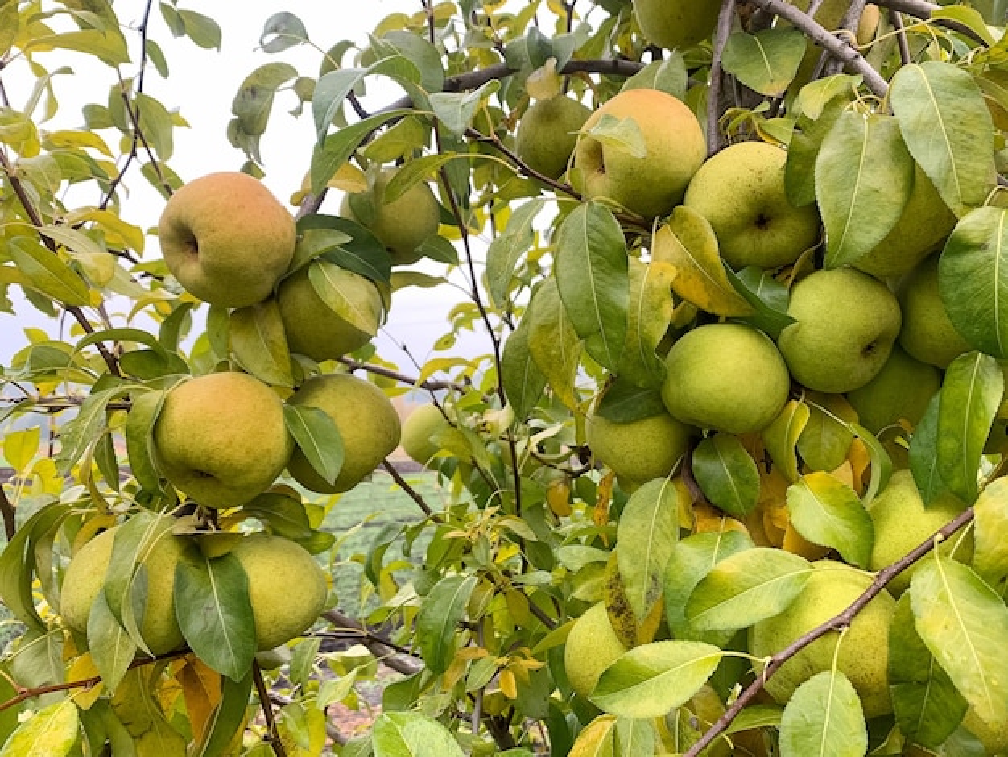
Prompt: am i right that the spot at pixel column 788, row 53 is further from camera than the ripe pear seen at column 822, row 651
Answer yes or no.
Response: Yes

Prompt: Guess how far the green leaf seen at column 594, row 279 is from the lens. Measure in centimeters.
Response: 63.3 cm from the camera.

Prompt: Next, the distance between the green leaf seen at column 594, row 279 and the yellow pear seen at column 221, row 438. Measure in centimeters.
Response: The distance is about 25.4 cm.

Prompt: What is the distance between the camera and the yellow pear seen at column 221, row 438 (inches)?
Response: Estimated at 28.5 in.

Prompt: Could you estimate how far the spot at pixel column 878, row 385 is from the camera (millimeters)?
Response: The depth is 691 mm.

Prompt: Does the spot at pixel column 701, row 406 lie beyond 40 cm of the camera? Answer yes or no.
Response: Yes

